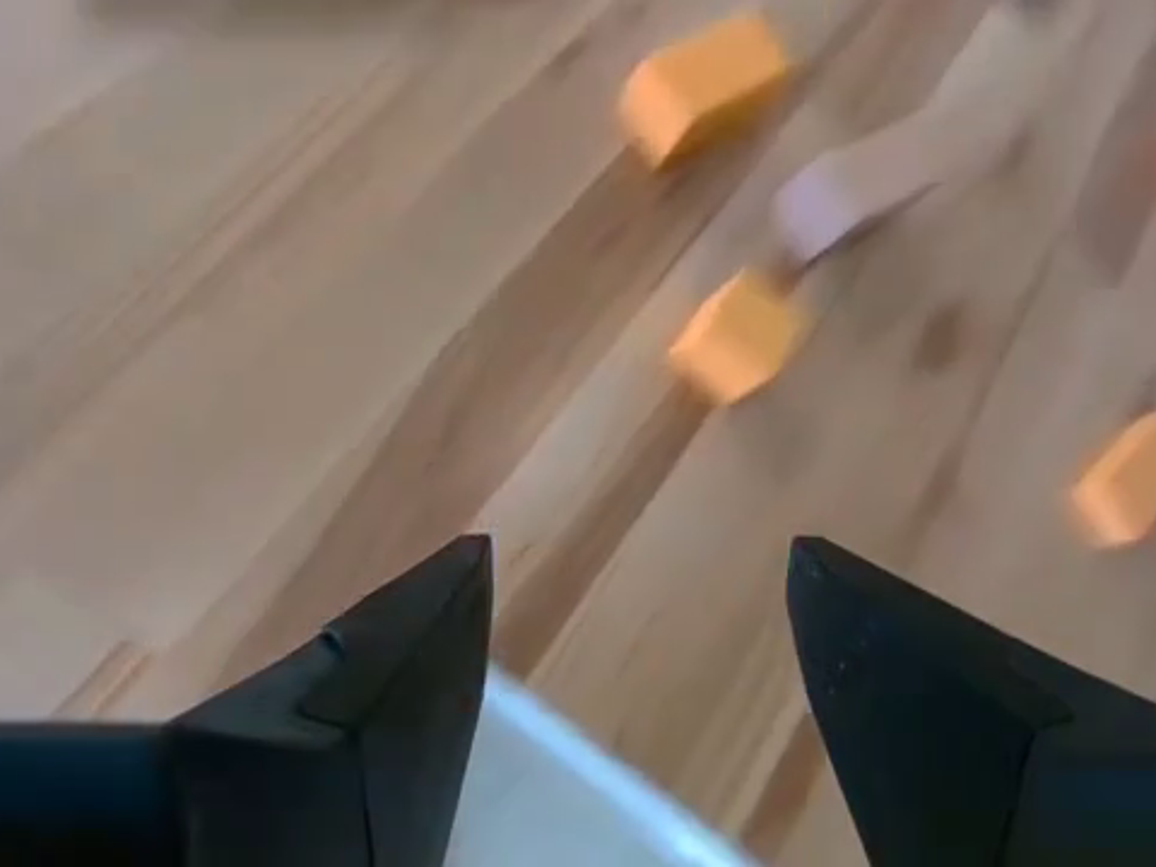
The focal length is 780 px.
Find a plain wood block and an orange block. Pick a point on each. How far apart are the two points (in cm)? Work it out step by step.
Plain wood block: at (1140, 478), depth: about 33.0 cm
Orange block: at (711, 80), depth: about 28.8 cm
Offset in the image plane: about 24.2 cm
Depth offset = 33.0 - 28.8 = 4.2 cm
Total distance = sqrt(offset in the image plane^2 + depth offset^2) = sqrt(24.2^2 + 4.2^2) = 24.6 cm
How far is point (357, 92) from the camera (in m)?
0.274
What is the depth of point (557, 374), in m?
0.273
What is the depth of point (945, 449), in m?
0.320
